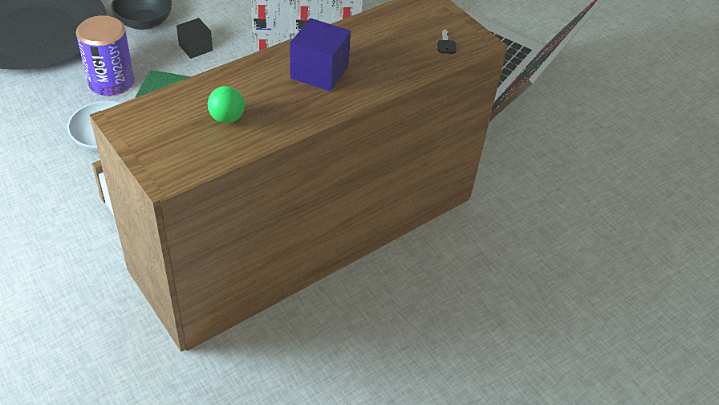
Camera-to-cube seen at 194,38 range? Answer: Approx. 1.39 m.
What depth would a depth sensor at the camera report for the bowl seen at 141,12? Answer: Approx. 1.48 m.
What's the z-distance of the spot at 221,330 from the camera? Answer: Approx. 1.05 m.
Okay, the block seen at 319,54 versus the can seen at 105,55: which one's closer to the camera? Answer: The block.
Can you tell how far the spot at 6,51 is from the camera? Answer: Approx. 1.39 m.
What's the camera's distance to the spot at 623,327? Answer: Approx. 1.10 m.
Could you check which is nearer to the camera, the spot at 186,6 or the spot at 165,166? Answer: The spot at 165,166.
